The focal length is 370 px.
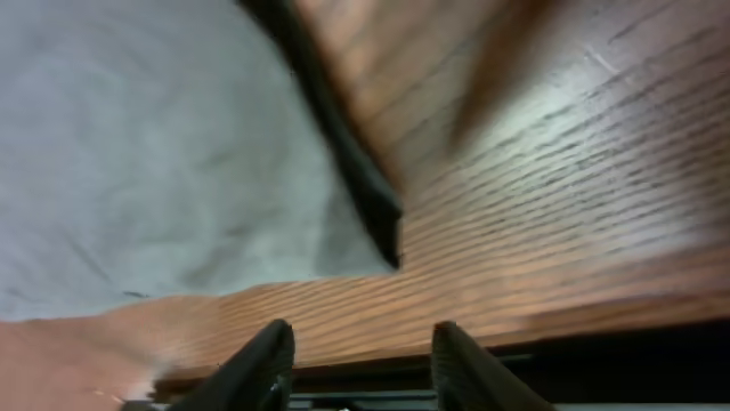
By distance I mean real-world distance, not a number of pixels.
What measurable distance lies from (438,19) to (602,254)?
0.089 m

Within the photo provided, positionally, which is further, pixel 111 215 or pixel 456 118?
pixel 111 215

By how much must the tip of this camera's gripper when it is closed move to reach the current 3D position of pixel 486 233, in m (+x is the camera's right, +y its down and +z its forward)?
(0.042, -0.025, 0.028)

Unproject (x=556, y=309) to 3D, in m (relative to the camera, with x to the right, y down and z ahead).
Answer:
(0.075, 0.041, 0.143)

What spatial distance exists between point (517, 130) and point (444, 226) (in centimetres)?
4.3

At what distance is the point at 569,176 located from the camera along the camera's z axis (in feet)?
0.326

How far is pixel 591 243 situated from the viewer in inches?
4.49

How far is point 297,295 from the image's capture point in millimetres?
192

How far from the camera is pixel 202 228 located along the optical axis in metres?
0.170

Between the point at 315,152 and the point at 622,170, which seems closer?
the point at 622,170

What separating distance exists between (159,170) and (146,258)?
3.29 inches

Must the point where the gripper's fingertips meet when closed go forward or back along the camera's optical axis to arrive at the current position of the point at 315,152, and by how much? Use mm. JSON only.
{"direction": "forward", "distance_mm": 23}

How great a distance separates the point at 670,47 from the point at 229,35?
99 mm

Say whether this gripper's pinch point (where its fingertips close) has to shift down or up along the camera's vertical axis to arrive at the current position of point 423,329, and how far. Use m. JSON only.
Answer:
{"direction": "down", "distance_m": 0.027}

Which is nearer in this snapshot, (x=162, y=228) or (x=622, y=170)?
(x=622, y=170)

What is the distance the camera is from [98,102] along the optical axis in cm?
12.8

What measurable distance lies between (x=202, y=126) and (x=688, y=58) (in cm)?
12.9

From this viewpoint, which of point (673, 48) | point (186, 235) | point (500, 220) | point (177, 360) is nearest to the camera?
point (673, 48)

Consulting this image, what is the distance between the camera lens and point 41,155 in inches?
6.42

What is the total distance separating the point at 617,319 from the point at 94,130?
0.689ft

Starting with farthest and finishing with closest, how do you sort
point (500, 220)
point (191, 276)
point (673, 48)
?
point (191, 276), point (500, 220), point (673, 48)

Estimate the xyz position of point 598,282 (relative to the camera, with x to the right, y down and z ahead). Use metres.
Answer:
(0.081, 0.027, 0.125)

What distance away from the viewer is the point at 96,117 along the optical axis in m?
0.134

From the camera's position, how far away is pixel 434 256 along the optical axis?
5.49 inches

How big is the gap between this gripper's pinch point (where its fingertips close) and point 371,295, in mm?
78

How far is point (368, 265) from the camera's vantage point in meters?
0.151

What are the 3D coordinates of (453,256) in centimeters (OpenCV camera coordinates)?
(3.4, 1.9, 13.6)
